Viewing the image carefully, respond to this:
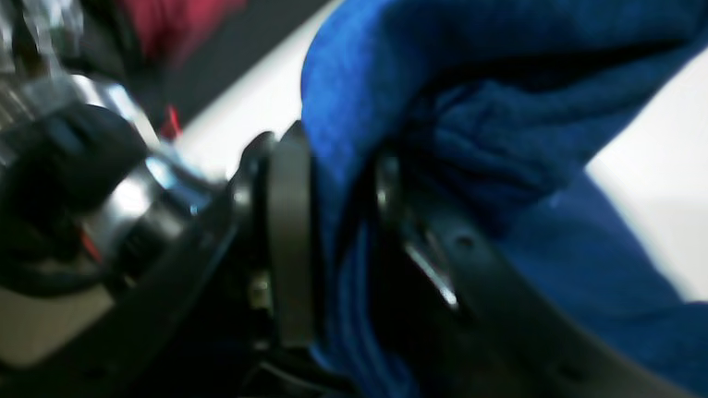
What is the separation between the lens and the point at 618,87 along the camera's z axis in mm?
104

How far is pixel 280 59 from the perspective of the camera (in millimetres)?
457

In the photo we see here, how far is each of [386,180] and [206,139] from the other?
1.316 feet

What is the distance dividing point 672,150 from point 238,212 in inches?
8.68

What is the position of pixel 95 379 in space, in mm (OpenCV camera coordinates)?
(-28, 20, 56)

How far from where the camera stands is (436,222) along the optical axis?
0.280ft

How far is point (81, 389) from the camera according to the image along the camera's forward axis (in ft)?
0.178

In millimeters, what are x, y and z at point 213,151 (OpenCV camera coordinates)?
(-125, -42, 450)

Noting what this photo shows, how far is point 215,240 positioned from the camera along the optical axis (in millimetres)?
82

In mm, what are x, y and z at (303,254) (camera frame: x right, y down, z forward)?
(-9, 10, 89)

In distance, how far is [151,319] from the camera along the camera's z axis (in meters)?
0.067

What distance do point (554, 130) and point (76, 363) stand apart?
96 millimetres

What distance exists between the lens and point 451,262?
0.075 metres

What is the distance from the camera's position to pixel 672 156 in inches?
9.01

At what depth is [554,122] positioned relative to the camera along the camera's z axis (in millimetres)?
108
